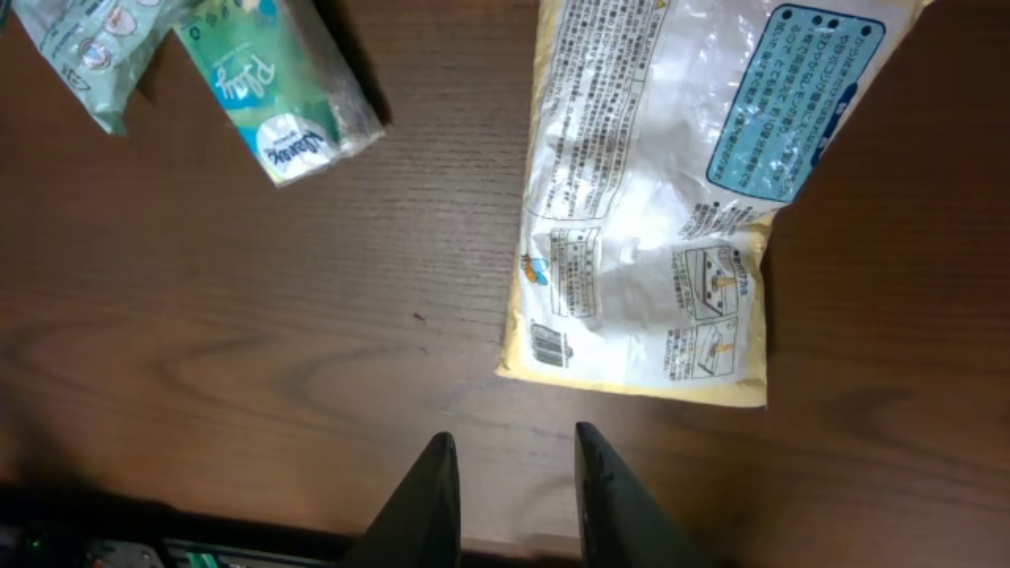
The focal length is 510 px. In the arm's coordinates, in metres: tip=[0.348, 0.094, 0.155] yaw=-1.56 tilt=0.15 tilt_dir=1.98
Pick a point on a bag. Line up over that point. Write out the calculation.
Bag: at (663, 205)
Where the gripper would land: (545, 228)
Offset right in the picture ≈ 0.044 m
Offset up in the picture ≈ 0.011 m
Picture right, in the arm's axes = (cos(yaw), sin(yaw)) = (cos(-1.56), sin(-1.56)) = (0.011, -1.000)
Picture up, in the arm's axes = (-sin(yaw), cos(yaw)) = (1.000, 0.011)
Move = offset right * picture right + offset up * picture up = 0.044 * (0.011, -1.000) + 0.011 * (1.000, 0.011) = (0.011, -0.044) m
Goal = tip + move = (0.348, 0.094) + (0.011, -0.044) = (0.359, 0.050) m
Length of the move = sqrt(0.011^2 + (-0.044)^2) = 0.045 m
Lined up to begin with (within 0.02 m)? 0.045 >= 0.02, so no
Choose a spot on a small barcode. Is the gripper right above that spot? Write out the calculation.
Small barcode: at (549, 343)
Where the gripper would land: (545, 228)
Offset right in the picture ≈ 0.004 m
Offset up in the picture ≈ -0.059 m
Picture right, in the arm's axes = (cos(yaw), sin(yaw)) = (cos(-1.56), sin(-1.56)) = (0.011, -1.000)
Picture up, in the arm's axes = (-sin(yaw), cos(yaw)) = (1.000, 0.011)
Move = offset right * picture right + offset up * picture up = 0.004 * (0.011, -1.000) + (-0.059) * (1.000, 0.011) = (-0.059, -0.005) m
Goal = tip + move = (0.348, 0.094) + (-0.059, -0.005) = (0.289, 0.089) m
Length of the move = sqrt((-0.059)^2 + (-0.005)^2) = 0.059 m
Lined up (within 0.02 m)? 0.059 >= 0.02, so no
